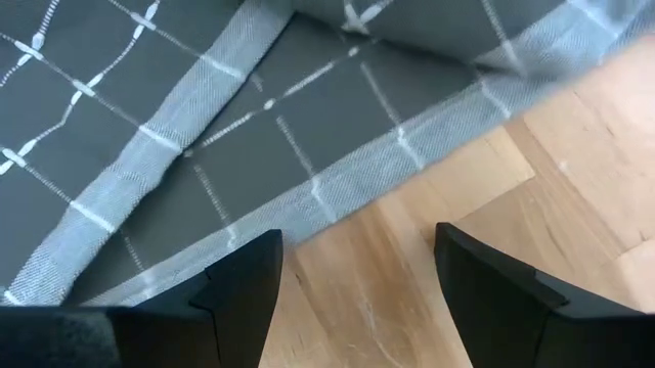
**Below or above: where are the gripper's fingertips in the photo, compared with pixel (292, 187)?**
Below.

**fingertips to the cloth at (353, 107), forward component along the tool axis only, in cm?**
2.4 centimeters.

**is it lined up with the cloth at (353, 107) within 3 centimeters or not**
No.

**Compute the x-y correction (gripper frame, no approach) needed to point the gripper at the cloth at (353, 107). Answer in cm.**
Left 0.2 centimeters and up 4.2 centimeters.

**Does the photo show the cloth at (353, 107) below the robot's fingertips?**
No.

